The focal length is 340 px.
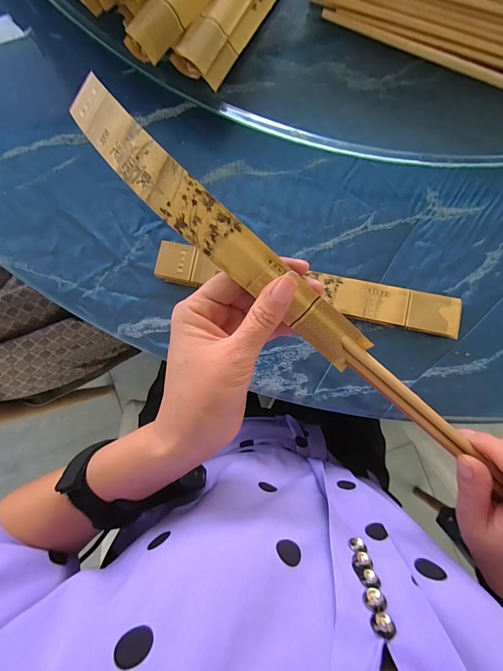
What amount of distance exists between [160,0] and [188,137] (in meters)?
0.091

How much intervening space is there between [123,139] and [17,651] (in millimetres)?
277

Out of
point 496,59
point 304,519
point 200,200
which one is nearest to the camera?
point 200,200

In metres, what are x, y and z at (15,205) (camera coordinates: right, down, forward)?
(-0.211, -0.117, 0.304)

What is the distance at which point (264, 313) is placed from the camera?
19.7 centimetres

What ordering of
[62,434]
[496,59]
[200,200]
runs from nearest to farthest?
1. [200,200]
2. [496,59]
3. [62,434]

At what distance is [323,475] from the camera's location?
0.308m

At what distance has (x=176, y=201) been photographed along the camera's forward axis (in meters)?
0.198

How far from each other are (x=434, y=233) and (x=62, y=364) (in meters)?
0.564

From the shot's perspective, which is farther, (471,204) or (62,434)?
(62,434)

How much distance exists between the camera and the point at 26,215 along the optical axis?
0.995 feet

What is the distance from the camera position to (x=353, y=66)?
0.319 metres

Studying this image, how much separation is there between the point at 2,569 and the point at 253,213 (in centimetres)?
32.9

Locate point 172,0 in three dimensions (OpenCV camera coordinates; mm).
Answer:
(-59, -252, 254)

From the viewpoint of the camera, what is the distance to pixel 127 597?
0.178 meters

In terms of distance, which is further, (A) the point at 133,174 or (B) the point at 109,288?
(B) the point at 109,288

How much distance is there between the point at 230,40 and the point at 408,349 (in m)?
0.298

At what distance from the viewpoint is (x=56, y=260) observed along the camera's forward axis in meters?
0.303

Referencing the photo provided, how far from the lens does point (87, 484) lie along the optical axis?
230 millimetres

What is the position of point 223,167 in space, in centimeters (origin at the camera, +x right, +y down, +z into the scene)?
(-2.6, -15.6, 31.5)

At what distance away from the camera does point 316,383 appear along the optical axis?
0.301 metres

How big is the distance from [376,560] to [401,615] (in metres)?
0.038
